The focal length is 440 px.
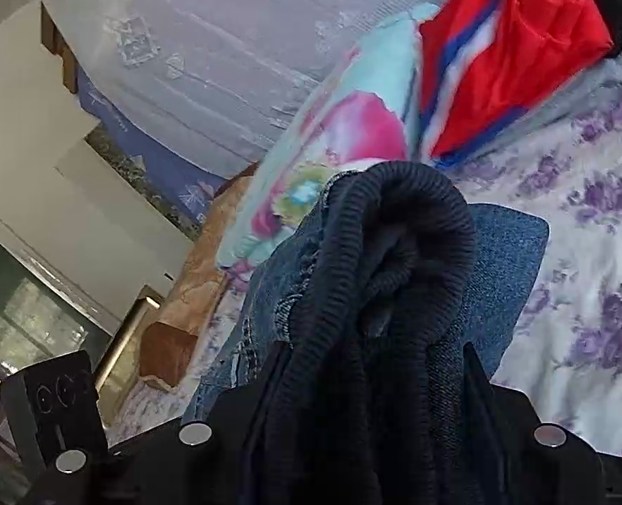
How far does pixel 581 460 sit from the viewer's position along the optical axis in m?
0.061

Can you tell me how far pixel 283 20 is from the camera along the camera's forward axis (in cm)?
73.6

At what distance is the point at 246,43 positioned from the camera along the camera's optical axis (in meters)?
0.821

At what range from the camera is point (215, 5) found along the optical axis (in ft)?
2.512

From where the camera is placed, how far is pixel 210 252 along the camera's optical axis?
0.955 metres

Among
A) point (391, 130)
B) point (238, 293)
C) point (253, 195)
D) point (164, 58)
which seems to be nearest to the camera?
point (391, 130)

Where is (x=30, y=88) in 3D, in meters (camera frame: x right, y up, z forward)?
(-1.338, 0.735, 1.624)

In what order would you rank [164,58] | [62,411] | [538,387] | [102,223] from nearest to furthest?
[538,387] → [62,411] → [164,58] → [102,223]

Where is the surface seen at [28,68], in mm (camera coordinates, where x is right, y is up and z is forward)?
(-1369, 834, 1608)

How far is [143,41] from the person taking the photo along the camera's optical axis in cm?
93.4

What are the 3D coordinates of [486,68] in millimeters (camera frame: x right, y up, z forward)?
(142, 154, 317)

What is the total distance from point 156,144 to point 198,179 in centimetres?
21.1

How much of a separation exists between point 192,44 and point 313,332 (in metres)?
0.957

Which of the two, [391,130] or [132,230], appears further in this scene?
[132,230]

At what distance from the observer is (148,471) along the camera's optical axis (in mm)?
69

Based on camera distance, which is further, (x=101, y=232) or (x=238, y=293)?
(x=101, y=232)

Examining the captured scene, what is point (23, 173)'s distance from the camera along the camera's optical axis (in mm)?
1632

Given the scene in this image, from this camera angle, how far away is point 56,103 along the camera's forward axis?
5.565ft

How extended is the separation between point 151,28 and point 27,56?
4.192ft

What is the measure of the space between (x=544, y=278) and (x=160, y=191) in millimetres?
1792

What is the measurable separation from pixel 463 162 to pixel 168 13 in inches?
30.42

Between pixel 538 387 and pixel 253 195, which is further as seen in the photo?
pixel 253 195
